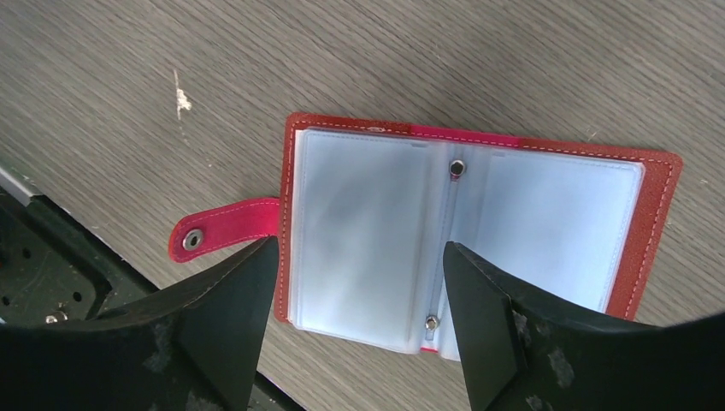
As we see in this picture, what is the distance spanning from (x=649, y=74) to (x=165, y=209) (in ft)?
0.75

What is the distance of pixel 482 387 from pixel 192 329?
7.7 centimetres

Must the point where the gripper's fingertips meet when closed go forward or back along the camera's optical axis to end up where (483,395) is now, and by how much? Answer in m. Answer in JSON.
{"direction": "back", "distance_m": 0.049}

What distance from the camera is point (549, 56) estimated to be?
0.14m

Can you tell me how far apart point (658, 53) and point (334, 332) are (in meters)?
0.17

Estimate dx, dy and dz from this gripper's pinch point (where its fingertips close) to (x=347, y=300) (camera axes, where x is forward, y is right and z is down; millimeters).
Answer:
(24, -5, 27)

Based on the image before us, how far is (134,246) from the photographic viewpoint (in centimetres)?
20.7

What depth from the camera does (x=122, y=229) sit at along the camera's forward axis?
0.21 metres

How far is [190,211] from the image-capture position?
0.638ft

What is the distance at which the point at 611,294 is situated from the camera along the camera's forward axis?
15.1 centimetres

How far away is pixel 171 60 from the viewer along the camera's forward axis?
179mm

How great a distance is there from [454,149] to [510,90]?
3.2 centimetres

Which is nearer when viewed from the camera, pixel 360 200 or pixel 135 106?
pixel 360 200

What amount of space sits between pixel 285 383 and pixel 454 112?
166mm

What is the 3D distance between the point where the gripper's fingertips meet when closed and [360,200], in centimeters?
2.5

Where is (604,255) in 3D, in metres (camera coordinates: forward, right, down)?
(0.146, 0.096, 0.019)

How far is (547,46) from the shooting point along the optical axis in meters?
0.14

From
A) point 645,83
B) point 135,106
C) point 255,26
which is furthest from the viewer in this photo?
point 135,106

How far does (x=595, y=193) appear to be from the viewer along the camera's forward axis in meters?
0.14

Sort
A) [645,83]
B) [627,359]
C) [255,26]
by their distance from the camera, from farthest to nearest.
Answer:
[255,26]
[645,83]
[627,359]

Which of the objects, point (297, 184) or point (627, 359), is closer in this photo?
point (627, 359)

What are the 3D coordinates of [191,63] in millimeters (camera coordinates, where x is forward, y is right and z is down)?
(177, -84, -69)

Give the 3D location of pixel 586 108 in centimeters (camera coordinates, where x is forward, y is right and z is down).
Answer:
(14.4, 8.7, -3.9)

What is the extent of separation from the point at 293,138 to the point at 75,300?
16.7cm

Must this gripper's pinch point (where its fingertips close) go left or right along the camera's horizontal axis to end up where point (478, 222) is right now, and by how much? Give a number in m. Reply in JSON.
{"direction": "right", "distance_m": 0.051}

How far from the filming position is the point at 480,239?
0.512 ft

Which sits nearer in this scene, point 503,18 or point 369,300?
point 503,18
